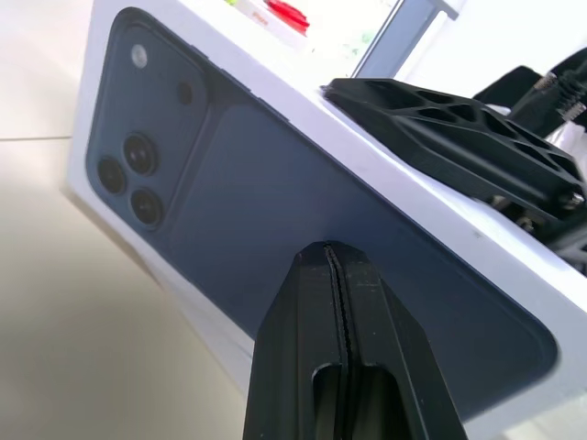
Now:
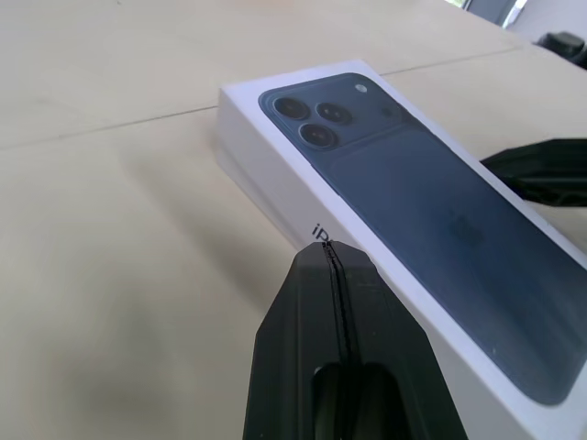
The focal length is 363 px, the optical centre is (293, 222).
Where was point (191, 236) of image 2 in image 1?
[29, 281]
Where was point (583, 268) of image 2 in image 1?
hidden
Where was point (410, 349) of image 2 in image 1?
on the gripper
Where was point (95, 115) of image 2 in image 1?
out of view
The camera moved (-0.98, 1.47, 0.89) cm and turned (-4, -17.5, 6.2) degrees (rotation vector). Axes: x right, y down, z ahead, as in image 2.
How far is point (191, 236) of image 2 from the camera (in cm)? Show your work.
Same point in image 1: (29, 281)
Lens distortion: too large to triangulate
Depth ≈ 15.3 cm
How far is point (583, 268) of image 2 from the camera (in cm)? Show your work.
Same point in image 1: hidden, so can't triangulate
Depth ≈ 14.3 cm
